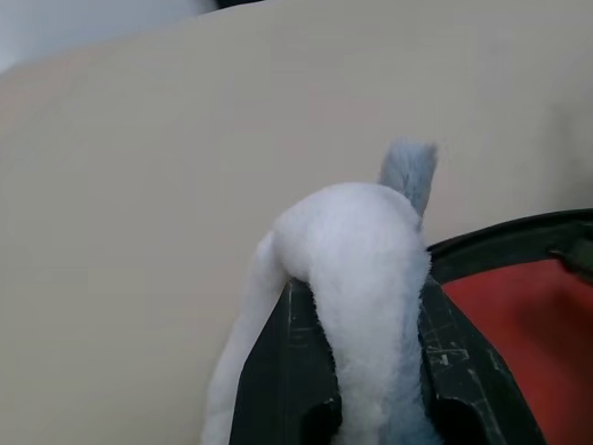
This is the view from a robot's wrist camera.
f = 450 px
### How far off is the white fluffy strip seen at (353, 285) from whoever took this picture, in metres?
0.069 metres.

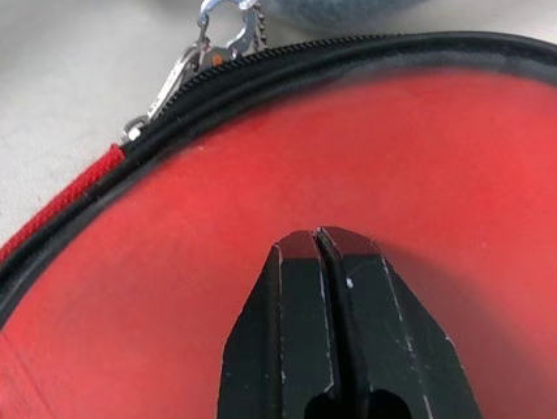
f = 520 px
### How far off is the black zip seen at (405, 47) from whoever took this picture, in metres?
0.120 metres.

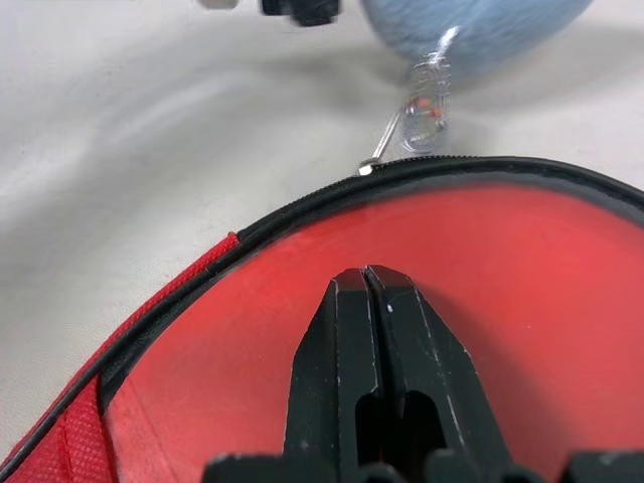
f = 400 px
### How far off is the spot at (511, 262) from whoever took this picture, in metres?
0.105 metres.

